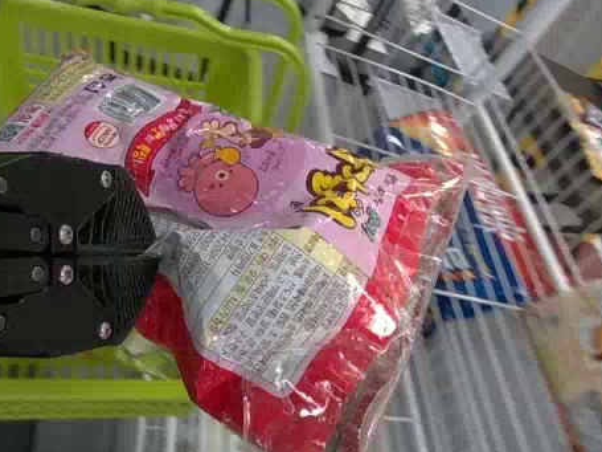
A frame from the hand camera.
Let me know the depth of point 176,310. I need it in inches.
7.3 in
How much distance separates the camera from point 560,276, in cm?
50.7 cm
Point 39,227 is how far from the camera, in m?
0.124 m
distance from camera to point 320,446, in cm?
16.5 cm
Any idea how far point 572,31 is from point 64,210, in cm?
212.7 cm
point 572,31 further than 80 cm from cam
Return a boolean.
True
